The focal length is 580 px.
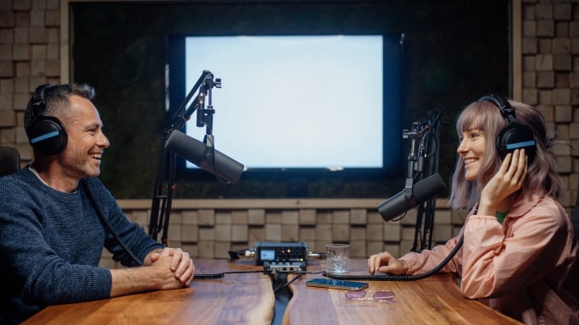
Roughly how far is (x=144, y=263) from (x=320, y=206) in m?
1.49

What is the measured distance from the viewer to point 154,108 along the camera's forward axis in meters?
3.40

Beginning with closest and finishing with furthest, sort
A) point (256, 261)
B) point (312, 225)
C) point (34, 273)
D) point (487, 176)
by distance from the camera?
point (34, 273)
point (487, 176)
point (256, 261)
point (312, 225)

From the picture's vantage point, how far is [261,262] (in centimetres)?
214

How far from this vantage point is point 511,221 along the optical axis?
170cm

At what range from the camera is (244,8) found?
3.38m

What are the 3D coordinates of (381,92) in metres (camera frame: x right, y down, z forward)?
(0.53, -0.40, 3.34)

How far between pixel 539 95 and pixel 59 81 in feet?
8.99

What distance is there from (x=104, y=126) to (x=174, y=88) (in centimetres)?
46

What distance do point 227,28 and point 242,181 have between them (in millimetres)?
892

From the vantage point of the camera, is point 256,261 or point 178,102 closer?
point 256,261

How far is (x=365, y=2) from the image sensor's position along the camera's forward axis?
132 inches

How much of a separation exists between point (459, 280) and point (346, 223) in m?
1.07

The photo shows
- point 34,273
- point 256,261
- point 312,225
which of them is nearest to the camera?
point 34,273

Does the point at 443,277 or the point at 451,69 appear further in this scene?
the point at 451,69

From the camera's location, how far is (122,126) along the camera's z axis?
3398 millimetres

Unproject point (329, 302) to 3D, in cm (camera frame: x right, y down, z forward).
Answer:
(10, 35, 146)

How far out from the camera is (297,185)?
133 inches

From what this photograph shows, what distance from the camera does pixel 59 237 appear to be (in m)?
1.78

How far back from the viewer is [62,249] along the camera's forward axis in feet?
5.82

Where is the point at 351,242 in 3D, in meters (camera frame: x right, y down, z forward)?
(0.35, 0.46, 3.31)

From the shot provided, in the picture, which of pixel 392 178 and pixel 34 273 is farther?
pixel 392 178

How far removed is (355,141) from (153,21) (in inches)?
53.7
